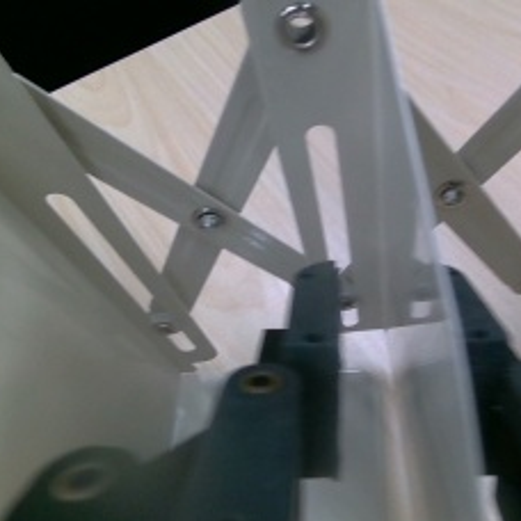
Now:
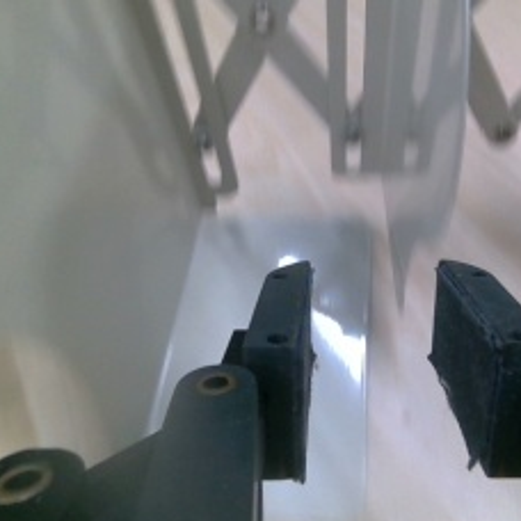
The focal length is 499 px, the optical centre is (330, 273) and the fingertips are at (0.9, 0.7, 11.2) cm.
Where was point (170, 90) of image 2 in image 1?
[108, 287]
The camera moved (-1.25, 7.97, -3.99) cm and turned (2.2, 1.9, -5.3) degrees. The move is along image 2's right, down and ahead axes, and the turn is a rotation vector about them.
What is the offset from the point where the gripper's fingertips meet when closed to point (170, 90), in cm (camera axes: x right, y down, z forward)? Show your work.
In image 1: (108, 287)
Lens distortion: small
With the camera's turn undone = (108, 287) rotated by (-2.2, -1.9, 5.3) degrees = (86, 285)
Disparity in y = 285 - 90 = 195 px
Pixels from centre = 285 - 273 = 12 px
Depth = (focal length × move down - pixels from centre × move ahead) / disparity = (499 × 7.97 - 12 × (-3.99)) / 195 = (3977.03 - (-47.88)) / 195 = 4024.91 / 195 = 20.6 cm
Right of the camera = (x - centre x) × depth / focal length = (170 - 330) × 20.6 / 499 = -6.6 cm
Down from the camera = (y - centre y) × depth / focal length = (90 - 273) × 20.6 / 499 = -7.6 cm
From the fingertips = (right, down, depth) - fingertips = (-6.6, -7.6, 20.6) - (0.9, 0.7, 11.2) = (-7.5, -8.3, 9.4) cm
Would the fingertips close on that exact spot? no
